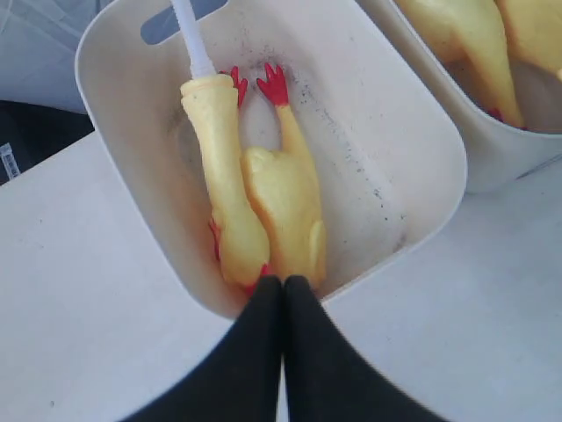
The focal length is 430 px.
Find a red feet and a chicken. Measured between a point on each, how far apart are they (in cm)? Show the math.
Red feet: at (274, 88), depth ≈ 40.6 cm
Chicken: at (212, 100), depth ≈ 28.8 cm
Gap in the image plane ≈ 5.4 cm
Depth gap = 40.6 − 28.8 = 11.8 cm
Distance = √(gap in the image plane² + depth gap²) = √(5.4² + 11.8²) = 13.0 cm
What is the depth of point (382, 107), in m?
0.304
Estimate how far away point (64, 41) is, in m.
0.520
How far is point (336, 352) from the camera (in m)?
0.079
